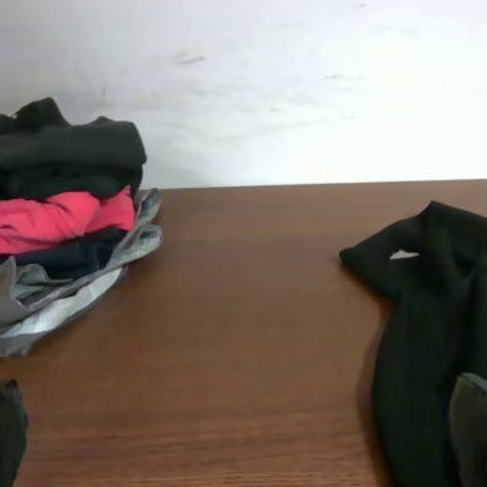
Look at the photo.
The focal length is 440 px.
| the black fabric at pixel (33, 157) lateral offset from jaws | left 7 in |
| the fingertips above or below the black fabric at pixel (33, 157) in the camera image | below |
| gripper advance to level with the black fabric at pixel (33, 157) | 12 in |
